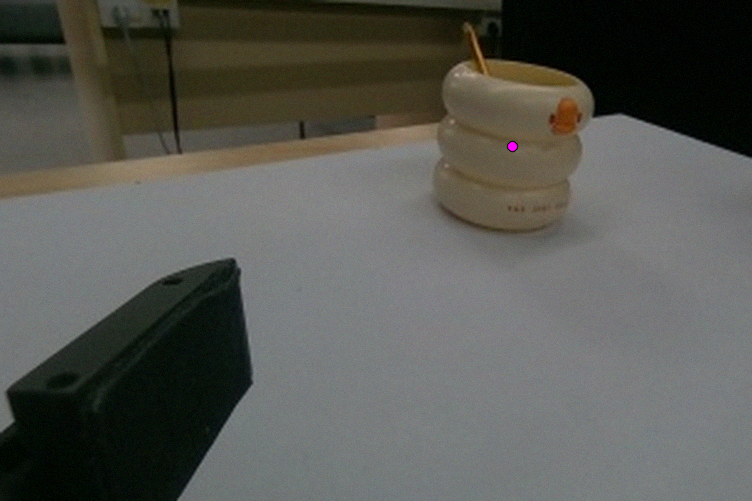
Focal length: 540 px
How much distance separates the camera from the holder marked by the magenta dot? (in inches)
13.5 in
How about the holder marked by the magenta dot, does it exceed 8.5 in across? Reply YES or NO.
NO
